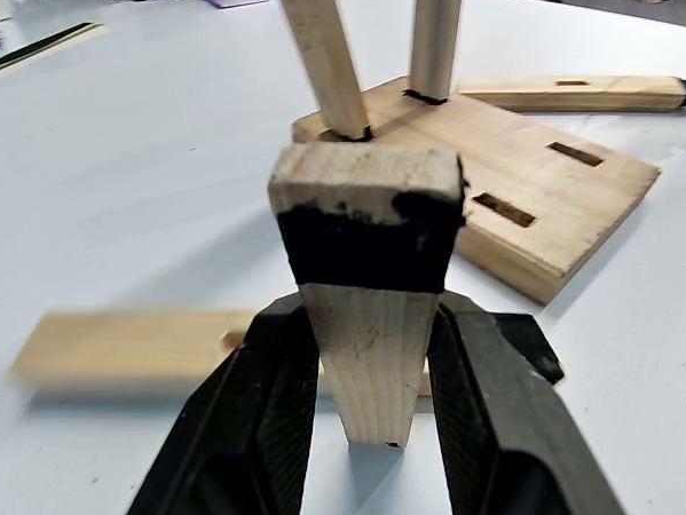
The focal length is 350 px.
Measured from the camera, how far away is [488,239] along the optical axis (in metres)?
0.20

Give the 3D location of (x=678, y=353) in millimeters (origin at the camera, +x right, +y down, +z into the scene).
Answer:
(172, 49, 166)

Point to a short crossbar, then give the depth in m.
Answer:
(369, 239), 0.059 m

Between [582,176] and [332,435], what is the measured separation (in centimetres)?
23.0

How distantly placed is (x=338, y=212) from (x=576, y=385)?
0.17m

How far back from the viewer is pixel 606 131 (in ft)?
1.03

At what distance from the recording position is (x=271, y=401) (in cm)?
6.0

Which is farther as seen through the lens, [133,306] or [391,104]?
[391,104]

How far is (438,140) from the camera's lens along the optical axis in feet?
0.89

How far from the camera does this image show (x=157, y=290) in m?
0.22

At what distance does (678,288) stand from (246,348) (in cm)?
24.9

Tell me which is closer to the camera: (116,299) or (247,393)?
(247,393)

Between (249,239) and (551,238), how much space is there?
0.19m

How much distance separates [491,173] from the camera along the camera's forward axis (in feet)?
0.79

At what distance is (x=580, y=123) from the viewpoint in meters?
0.32

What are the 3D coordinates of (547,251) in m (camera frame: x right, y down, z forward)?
(0.112, -0.003, 0.184)

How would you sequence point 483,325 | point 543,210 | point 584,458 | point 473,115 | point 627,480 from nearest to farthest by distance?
1. point 584,458
2. point 483,325
3. point 627,480
4. point 543,210
5. point 473,115

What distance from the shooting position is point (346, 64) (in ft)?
0.78
